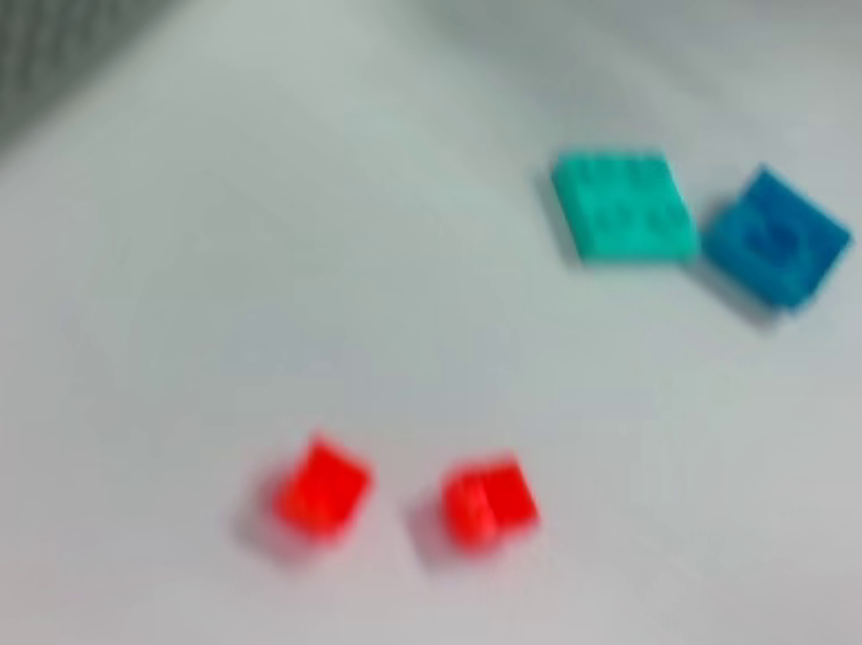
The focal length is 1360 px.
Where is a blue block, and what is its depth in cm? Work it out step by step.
Position in the image: (773, 239)
Endpoints: (729, 208), (823, 280)
Span in the image = √((823 - 729)² + (280 - 208)²) = 118 px
True span ≈ 3.0 cm
Depth = focal length × true span / span in the image = 1360 × 3.0 / 118 = 34.6 cm
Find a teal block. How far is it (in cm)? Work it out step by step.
Position in the image: (619, 197)
Endpoints: (561, 206), (686, 206)
Span in the image = 686 - 561 = 125 px
True span ≈ 3.3 cm
Depth = focal length × true span / span in the image = 1360 × 3.3 / 125 = 35.9 cm
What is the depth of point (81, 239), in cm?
31.1
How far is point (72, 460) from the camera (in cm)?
27.9
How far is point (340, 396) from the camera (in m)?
0.31
